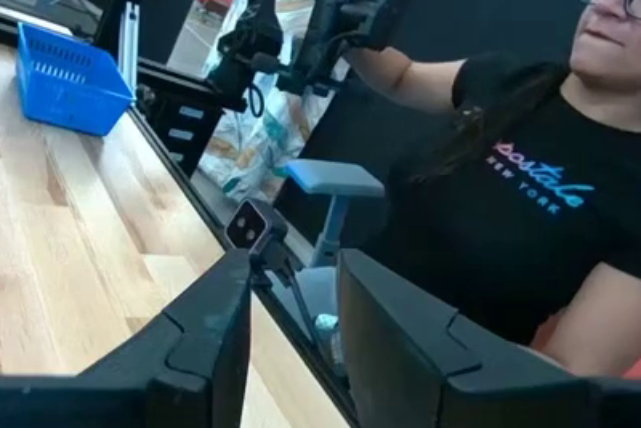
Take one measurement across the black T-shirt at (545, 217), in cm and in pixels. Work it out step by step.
Physical span ≈ 20.5 cm
Edge pixels: (520, 120), (568, 300)
Apparent span = √((568 - 520)² + (300 - 120)²) = 186 px
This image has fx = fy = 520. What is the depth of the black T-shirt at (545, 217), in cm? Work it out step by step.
Distance from the camera = focal length × physical span / apparent span = 520 × 20.5 / 186 = 57.3 cm
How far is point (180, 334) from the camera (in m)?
0.067
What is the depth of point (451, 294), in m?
0.608
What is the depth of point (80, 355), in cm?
30.8
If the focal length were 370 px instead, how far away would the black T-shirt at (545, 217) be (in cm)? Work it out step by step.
Distance from the camera = focal length × physical span / apparent span = 370 × 20.5 / 186 = 40.8 cm
